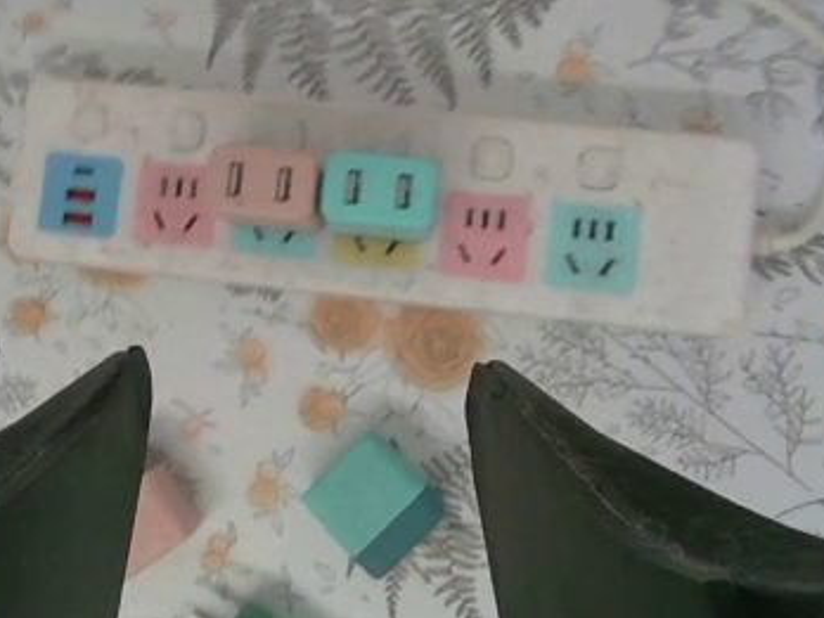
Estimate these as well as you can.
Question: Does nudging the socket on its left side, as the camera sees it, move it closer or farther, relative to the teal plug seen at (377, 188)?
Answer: farther

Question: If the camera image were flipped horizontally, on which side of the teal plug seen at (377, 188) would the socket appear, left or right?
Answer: left

